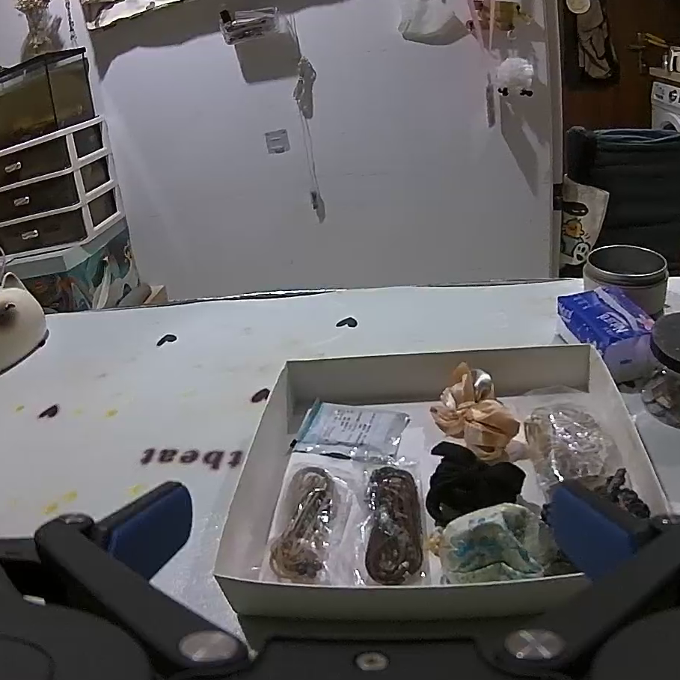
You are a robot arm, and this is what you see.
Operator: Would a block dropped immediately to the image-left of the blue-white sachet @ column 354, row 428 crowd the space between the blue-white sachet @ column 354, row 428 and the pale green floral scrunchie @ column 495, row 547?
Robot: no
Operator: Facing the lens head-on, would the peach scrunchie @ column 473, row 414 be off to your right or left?
Robot: left
Operator: If x were measured rightward from the left edge, which of the metal tin @ column 625, row 274 and the image centre would have the higher x, the object or the centre?
Robot: the object
Operator: If the tissue pack were knocked straight sideways toward the farther of the photo's left and right edges, which edge would it head for, left or right?
Robot: left
Operator: If the image were mirrored left-to-right, which side would the pale green floral scrunchie @ column 495, row 547 be on relative to the tissue pack, left or right?
Robot: right
